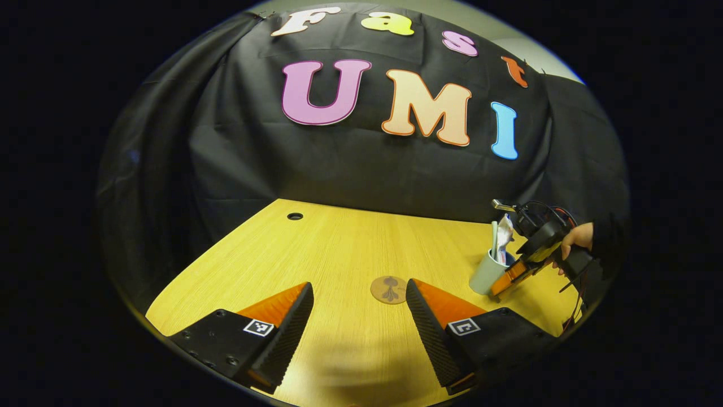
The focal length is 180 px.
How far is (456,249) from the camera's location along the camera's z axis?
477mm

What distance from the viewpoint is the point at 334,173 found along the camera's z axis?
0.590 metres

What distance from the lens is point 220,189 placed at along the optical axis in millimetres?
548

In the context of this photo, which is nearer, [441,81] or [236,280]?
[236,280]

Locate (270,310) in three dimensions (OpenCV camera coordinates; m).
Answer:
(-0.058, 0.076, 0.087)

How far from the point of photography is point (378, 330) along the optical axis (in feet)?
0.706

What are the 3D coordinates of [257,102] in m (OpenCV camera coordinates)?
(-0.358, -0.407, 0.446)

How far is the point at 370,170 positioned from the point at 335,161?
0.397 ft

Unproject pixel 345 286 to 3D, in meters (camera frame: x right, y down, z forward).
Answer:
(-0.029, 0.166, 0.302)

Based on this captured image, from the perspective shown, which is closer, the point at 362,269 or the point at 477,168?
the point at 362,269

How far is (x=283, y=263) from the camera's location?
328mm

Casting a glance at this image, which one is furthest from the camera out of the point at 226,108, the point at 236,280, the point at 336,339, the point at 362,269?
the point at 226,108

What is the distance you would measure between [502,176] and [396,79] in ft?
2.007

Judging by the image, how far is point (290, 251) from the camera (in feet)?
1.212

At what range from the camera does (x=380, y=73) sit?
44.3 cm

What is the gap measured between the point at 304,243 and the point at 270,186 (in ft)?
1.079

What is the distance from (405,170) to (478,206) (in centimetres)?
37.7

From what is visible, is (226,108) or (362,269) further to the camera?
(226,108)

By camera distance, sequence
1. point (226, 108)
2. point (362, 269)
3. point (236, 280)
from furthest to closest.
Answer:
point (226, 108) → point (362, 269) → point (236, 280)

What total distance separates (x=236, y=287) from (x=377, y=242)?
357 millimetres

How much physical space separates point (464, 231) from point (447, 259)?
246 millimetres

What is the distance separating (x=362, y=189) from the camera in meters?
0.624

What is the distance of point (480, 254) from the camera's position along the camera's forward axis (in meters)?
0.454
